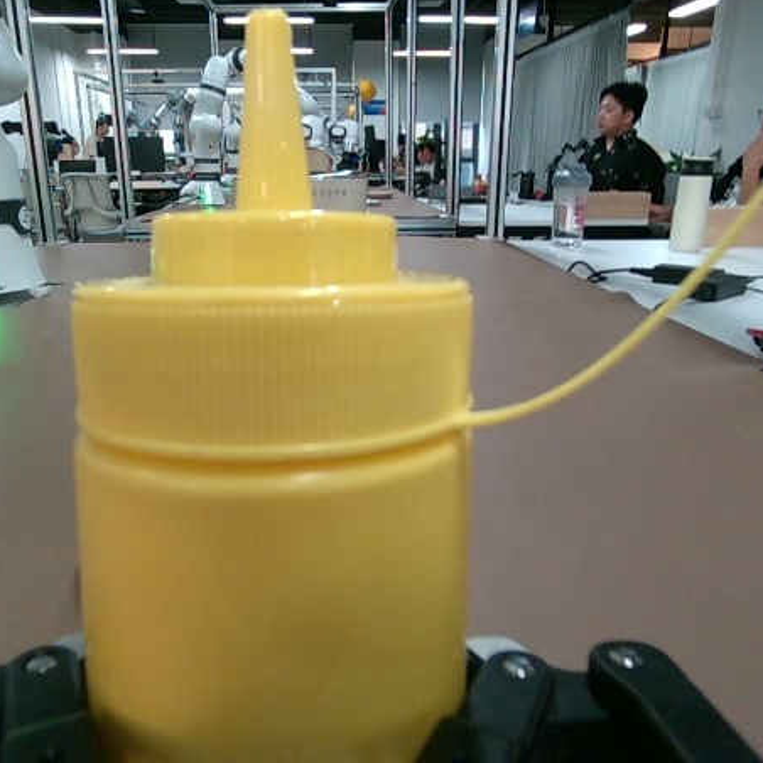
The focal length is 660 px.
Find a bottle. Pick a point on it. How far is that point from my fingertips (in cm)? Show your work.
Where the fingertips would meet: pixel (305, 598), depth ≈ 16.4 cm
Bottle: pixel (274, 510), depth ≈ 8.1 cm
Ahead = object depth − fingertip depth = 8.1 − 16.4 = -8.3 cm
Right of the fingertips ≈ 0.2 cm
Down from the fingertips ≈ -4.1 cm
Total distance = √(ahead² + right² + down²) = √((-8.3)² + 0.2² + (-4.1)²) = 9.3 cm
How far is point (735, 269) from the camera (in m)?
1.28
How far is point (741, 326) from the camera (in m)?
0.84
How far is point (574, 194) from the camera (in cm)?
156.2
